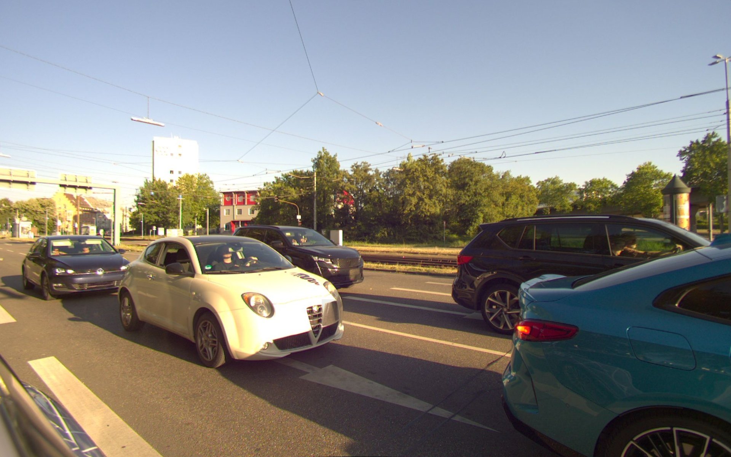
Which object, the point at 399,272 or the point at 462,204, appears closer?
the point at 399,272

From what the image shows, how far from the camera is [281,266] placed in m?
5.10

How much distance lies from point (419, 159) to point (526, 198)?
21708 mm

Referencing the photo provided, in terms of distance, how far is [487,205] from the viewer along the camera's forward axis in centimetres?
4662

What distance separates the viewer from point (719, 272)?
1774mm

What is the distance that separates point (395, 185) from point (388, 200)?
12.9 feet

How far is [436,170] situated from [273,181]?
29410mm

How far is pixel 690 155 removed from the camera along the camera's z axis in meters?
58.8

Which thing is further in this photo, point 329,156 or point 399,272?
point 329,156

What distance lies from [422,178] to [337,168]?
1875cm

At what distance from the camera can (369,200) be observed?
59.6 meters

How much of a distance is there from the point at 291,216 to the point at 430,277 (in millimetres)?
52327

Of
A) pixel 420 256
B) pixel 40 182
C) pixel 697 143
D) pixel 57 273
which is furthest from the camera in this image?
pixel 697 143

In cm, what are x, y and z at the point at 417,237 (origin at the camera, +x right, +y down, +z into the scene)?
(737, 127, 4809)

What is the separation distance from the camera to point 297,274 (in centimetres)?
490

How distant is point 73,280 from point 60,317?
5.86ft

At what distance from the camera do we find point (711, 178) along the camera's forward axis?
59672 millimetres

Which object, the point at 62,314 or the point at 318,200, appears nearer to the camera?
the point at 62,314

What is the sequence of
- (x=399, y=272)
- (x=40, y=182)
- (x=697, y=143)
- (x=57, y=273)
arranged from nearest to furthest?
(x=57, y=273) < (x=399, y=272) < (x=40, y=182) < (x=697, y=143)

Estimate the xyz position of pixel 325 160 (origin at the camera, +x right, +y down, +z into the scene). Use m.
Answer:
(-5.70, -10.65, 62.89)

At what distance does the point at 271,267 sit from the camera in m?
4.96

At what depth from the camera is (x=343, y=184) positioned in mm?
55178

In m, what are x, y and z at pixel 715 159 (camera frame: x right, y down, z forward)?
(52.39, -9.66, 55.95)
